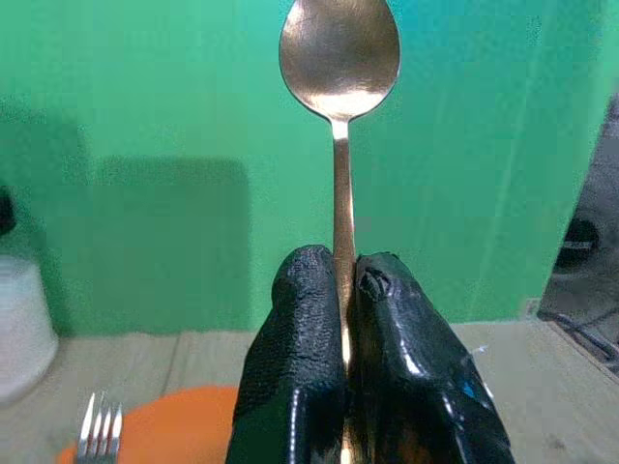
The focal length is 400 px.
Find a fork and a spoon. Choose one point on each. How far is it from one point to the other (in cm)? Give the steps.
Fork: pixel (100, 432), depth: about 26.3 cm
Spoon: pixel (338, 43), depth: about 12.5 cm
Offset across the image: about 24.6 cm
Depth offset = 26.3 - 12.5 = 13.8 cm
Straight-line distance = sqrt(offset across the image^2 + depth offset^2) = sqrt(24.6^2 + 13.8^2) = 28.2 cm
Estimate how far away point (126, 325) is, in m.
0.39
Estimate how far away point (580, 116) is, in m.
0.37
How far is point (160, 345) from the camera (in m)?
0.38
